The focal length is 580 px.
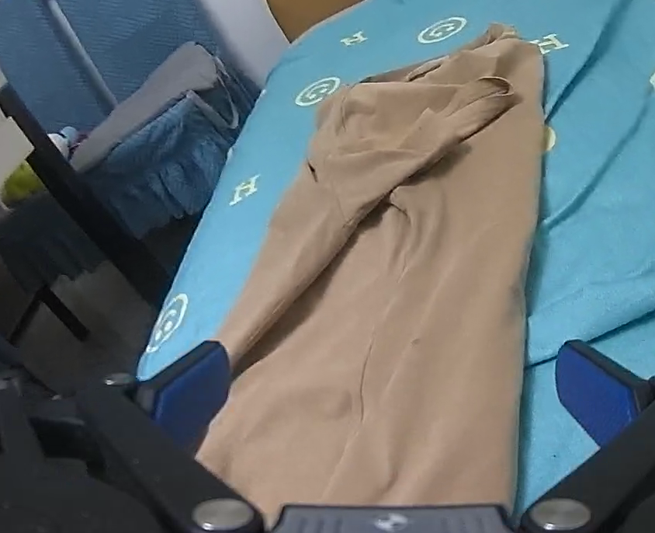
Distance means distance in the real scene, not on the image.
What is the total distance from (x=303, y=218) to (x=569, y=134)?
24.7 centimetres

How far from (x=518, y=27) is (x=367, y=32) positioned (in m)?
0.342

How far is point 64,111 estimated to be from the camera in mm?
1477

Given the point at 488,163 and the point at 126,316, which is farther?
the point at 126,316

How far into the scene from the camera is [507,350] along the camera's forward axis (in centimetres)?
30.1

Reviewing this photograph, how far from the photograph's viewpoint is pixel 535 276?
0.353 m

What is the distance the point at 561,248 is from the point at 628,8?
1.293 ft

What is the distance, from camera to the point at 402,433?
0.300m

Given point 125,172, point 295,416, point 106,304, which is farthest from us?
point 106,304

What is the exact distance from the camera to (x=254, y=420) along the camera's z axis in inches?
15.07

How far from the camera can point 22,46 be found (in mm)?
1385

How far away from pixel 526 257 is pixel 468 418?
4.59 inches

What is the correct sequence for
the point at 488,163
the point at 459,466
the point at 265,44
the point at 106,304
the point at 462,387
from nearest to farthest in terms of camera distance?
the point at 459,466 → the point at 462,387 → the point at 488,163 → the point at 265,44 → the point at 106,304

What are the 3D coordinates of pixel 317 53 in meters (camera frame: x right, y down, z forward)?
(-0.022, -0.362, 0.941)

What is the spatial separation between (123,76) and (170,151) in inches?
17.51

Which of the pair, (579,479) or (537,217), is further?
(537,217)

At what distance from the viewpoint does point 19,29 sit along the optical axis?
4.471 ft

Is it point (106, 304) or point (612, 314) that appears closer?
point (612, 314)

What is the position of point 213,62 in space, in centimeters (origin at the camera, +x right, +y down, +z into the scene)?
(-26.6, -45.5, 123.7)

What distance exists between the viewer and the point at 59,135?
1408mm

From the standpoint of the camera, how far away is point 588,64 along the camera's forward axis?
50.6 cm

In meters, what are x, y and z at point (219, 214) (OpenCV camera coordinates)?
(-0.131, -0.061, 0.688)

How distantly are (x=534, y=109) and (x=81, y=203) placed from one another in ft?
2.566
